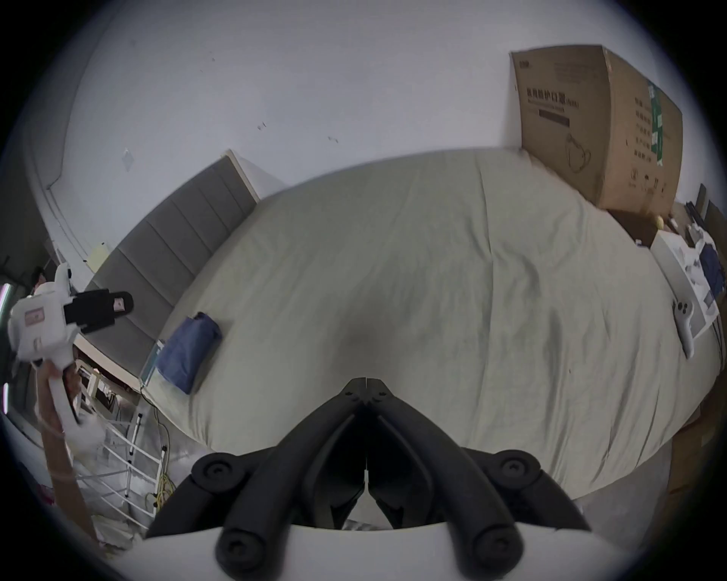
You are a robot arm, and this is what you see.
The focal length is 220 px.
The surface at (383, 258) appears at a camera distance of 43.2 centimetres.
Between the surface at (541, 261) and the surface at (357, 165), the one that comes first in depth is the surface at (541, 261).
The segment joining the surface at (513, 316) and the surface at (357, 165) has a length of 98.6 centimetres.
Seen from the camera, of the surface at (545, 255) and the surface at (445, 392) the further one is the surface at (545, 255).
The vector from the surface at (379, 133) to the surface at (541, 261) has a length of 89.3 centimetres.
The range from the camera to the surface at (513, 316) is 26.7 centimetres.
